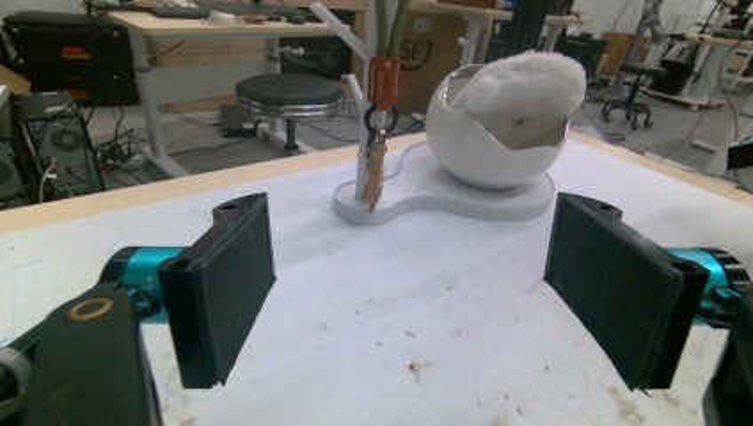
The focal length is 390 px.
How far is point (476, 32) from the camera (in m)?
2.069
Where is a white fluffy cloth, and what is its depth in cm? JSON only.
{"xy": [528, 84], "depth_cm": 31.4}
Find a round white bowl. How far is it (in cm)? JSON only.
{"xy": [498, 134], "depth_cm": 35.0}
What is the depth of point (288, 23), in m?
1.385
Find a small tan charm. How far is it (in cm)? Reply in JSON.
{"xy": [373, 167], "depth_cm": 32.2}
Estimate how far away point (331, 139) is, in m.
2.118
